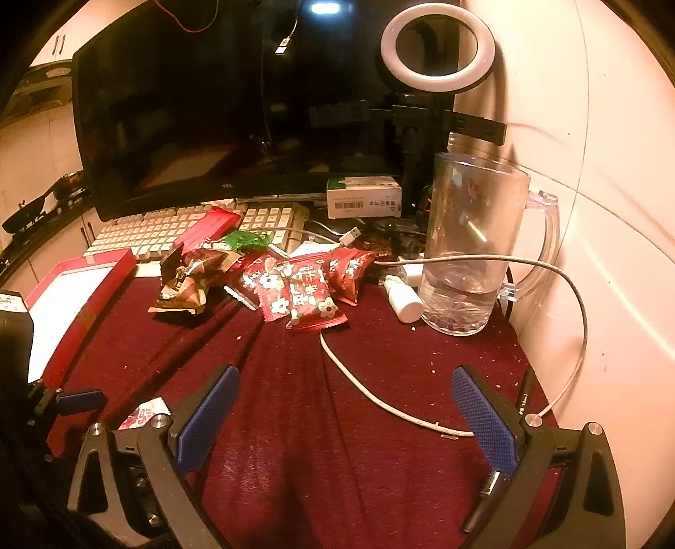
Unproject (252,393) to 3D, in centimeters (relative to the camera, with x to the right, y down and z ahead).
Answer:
(-6.8, 7.6, 17.4)

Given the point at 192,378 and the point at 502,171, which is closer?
the point at 502,171

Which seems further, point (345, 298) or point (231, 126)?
point (231, 126)

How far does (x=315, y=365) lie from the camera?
0.655ft

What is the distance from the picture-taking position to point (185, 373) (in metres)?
0.182

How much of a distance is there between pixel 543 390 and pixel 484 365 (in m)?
0.077

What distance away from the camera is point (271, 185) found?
0.393 meters

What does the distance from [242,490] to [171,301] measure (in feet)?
0.622

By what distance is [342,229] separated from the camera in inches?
14.20

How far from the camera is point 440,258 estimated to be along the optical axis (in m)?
0.197

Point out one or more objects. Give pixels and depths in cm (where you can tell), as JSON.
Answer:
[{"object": "pen", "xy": [523, 392], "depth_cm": 15.9}, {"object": "Lotso packet", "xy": [145, 415]}, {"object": "glass mug", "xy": [468, 248]}, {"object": "white cable", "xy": [371, 397]}, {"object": "monitor", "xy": [190, 126], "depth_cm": 30.1}, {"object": "small white bottle", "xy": [404, 300], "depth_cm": 23.3}]

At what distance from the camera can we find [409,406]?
171mm

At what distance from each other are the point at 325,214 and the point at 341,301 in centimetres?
18.6

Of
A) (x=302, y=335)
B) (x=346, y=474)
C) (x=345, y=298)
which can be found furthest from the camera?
(x=345, y=298)

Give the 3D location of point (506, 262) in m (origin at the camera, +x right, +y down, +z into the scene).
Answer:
(0.135, -0.024, 0.187)

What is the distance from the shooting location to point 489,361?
0.201 metres

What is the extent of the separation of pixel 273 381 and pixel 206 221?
26.4cm

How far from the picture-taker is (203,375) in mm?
183
